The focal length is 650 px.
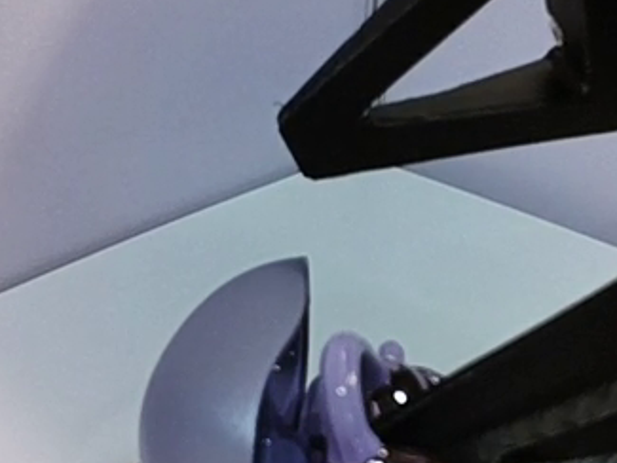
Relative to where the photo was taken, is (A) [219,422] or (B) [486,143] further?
(B) [486,143]

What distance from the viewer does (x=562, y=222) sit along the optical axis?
2.750ft

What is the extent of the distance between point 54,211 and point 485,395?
0.639m

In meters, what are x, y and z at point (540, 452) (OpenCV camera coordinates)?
(0.028, 0.027, 0.072)

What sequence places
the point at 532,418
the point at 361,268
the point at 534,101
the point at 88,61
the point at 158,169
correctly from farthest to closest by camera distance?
the point at 158,169, the point at 361,268, the point at 88,61, the point at 534,101, the point at 532,418

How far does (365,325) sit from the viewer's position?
1.911 feet

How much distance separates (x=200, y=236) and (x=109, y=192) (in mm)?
114

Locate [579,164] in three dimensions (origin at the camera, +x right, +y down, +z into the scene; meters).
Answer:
(0.356, -0.092, 0.798)

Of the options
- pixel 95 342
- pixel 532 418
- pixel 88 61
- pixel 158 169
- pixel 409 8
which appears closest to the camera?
pixel 532 418

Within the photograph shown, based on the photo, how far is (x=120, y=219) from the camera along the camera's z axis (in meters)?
0.709

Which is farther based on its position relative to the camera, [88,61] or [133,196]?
[133,196]

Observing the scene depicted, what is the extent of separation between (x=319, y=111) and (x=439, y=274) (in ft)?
1.898

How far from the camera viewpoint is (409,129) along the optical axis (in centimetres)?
12.0

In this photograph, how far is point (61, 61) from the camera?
584mm

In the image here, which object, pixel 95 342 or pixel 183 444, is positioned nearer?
pixel 183 444

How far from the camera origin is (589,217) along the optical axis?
80.7 centimetres

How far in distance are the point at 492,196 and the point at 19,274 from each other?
0.635 meters

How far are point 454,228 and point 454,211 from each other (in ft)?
0.163

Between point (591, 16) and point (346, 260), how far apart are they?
0.587 m

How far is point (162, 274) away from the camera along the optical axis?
0.649m

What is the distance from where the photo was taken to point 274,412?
8.1 cm

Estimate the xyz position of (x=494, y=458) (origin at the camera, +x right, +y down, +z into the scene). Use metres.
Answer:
(0.021, 0.026, 0.069)

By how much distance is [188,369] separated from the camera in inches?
3.24
